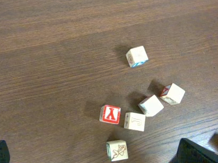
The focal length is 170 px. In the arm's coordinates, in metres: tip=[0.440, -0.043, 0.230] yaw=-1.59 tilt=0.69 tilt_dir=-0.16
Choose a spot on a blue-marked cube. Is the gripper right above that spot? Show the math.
Blue-marked cube: at (136, 56)
Going straight down, the gripper lands at: (78, 134)
Error right in the picture ≈ 0.109 m
Error up in the picture ≈ 0.152 m
Picture right, in the arm's axes = (cos(yaw), sin(yaw)) = (cos(-1.59), sin(-1.59)) = (-0.019, -1.000)
Picture up, in the arm's axes = (-sin(yaw), cos(yaw)) = (1.000, -0.019)
Move = error right × picture right + error up × picture up = 0.109 × (-0.019, -1.000) + 0.152 × (1.000, -0.019) = (0.150, -0.112) m
New position = tip + move = (0.440, -0.043) + (0.150, -0.112) = (0.590, -0.155) m
Distance to move = √(0.150² + (-0.112)²) = 0.187 m
Lined up (within 0.02 m)? 0.187 ≥ 0.02, so no
